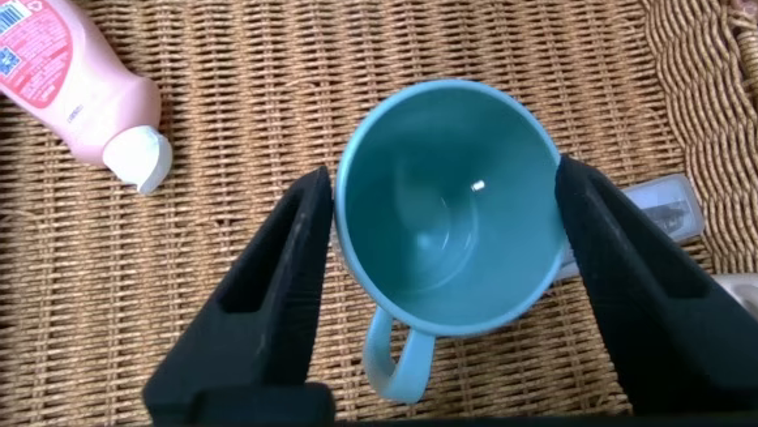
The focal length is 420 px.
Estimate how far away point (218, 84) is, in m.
0.240
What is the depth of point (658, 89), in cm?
26.3
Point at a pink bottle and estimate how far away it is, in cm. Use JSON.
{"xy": [72, 81], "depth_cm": 20.1}
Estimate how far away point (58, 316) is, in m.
0.208
